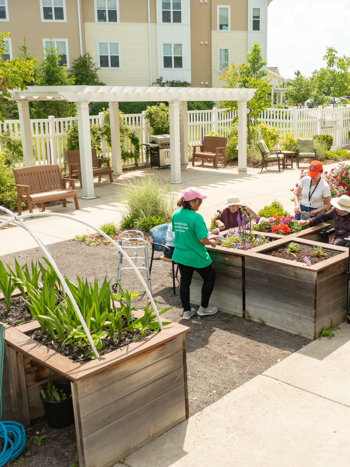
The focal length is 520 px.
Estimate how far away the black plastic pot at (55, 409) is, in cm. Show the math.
Edges: (57, 382), (57, 428)
Real span ~ 36.3 cm
Apparent span = 428 - 382 = 46 px
Distance from the camera = focal length * real span / apparent span = 520 * 36.3 / 46 = 410.3 cm
